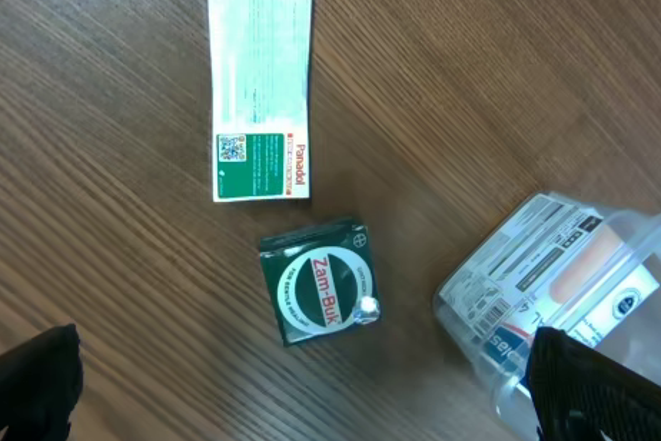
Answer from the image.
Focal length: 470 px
<question>How broad is the small dark green Zam-Buk box?</question>
<answer>~0.061 m</answer>
<question>Report the depth value at the small dark green Zam-Buk box.</question>
<answer>~0.258 m</answer>
